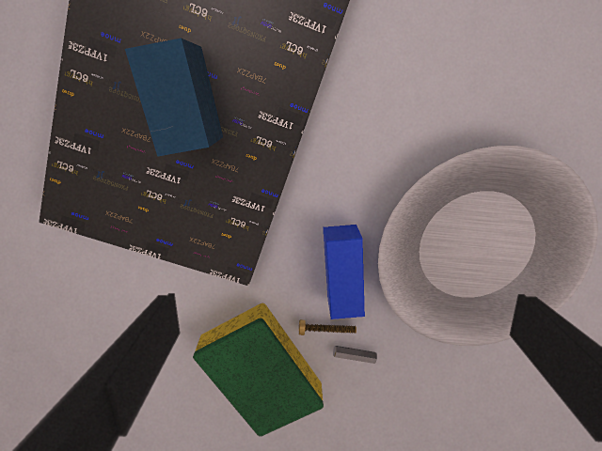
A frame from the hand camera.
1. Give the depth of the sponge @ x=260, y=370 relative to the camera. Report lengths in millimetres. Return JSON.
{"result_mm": 275}
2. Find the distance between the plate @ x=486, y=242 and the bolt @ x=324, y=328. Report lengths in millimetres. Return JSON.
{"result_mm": 132}
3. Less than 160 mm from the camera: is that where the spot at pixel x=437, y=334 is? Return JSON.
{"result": false}
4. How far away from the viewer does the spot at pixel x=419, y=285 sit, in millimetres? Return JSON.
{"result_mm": 275}
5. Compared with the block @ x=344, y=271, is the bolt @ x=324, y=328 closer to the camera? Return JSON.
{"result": false}
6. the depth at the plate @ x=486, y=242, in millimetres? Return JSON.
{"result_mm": 269}
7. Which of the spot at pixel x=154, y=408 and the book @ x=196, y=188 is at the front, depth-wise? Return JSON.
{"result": "book @ x=196, y=188"}
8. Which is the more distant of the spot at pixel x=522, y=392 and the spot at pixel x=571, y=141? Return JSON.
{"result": "spot at pixel x=522, y=392"}
